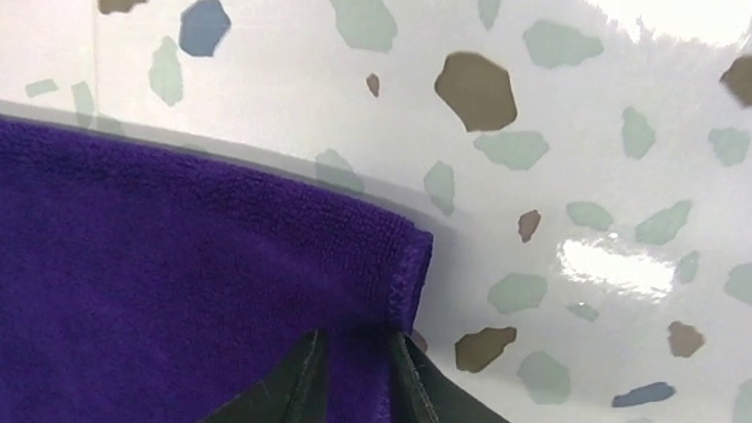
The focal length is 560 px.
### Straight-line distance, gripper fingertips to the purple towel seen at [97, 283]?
roughly 87 millimetres

